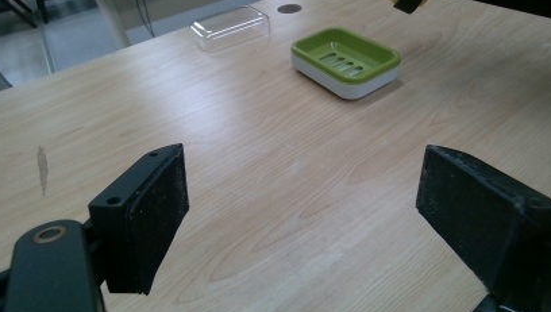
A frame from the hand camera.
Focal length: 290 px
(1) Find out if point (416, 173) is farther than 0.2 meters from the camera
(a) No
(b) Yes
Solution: (b) Yes
